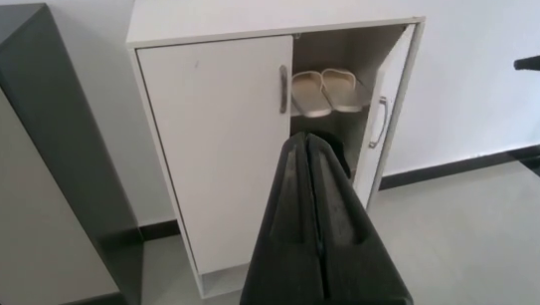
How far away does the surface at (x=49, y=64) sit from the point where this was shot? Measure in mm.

I'd estimate 608 mm.

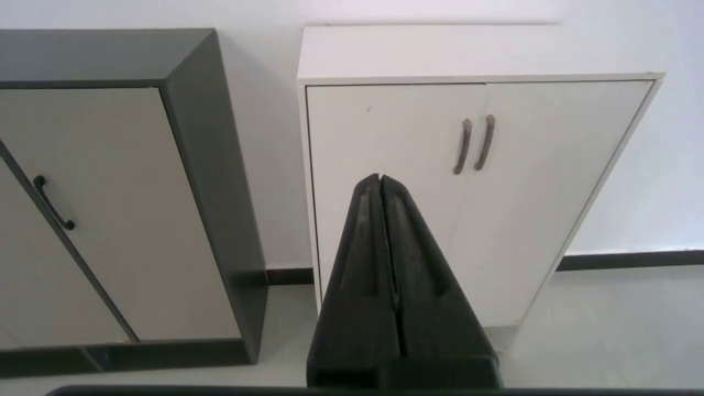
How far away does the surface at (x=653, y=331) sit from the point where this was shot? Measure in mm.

I'd estimate 1008 mm.

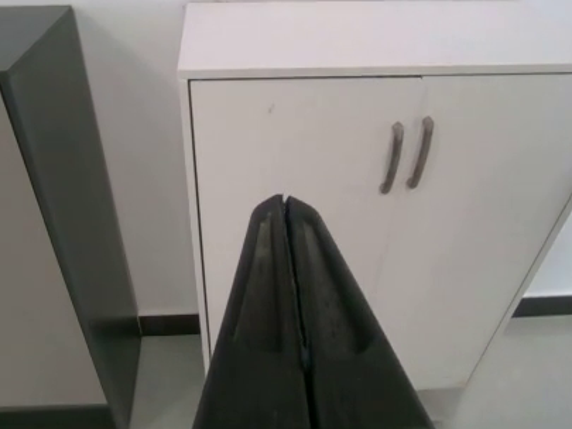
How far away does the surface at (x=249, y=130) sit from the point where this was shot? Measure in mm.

I'd estimate 491 mm.

